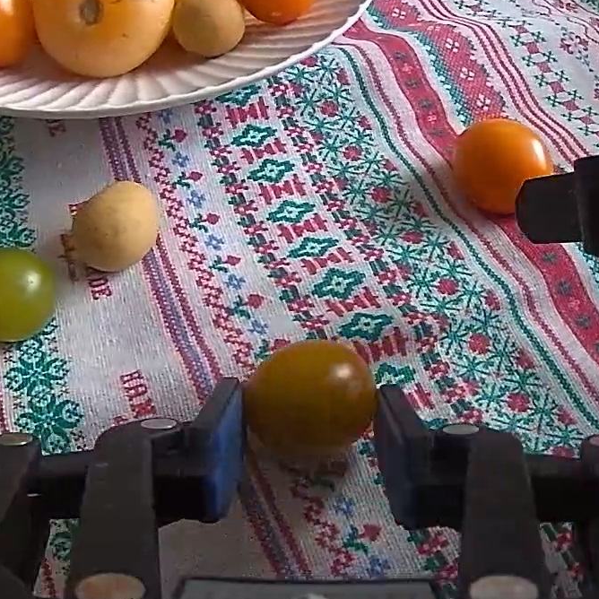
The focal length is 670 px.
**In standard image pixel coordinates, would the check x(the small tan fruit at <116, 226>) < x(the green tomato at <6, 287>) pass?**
No.

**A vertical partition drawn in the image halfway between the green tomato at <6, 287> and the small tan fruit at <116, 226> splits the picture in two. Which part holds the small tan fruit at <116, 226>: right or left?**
Right.

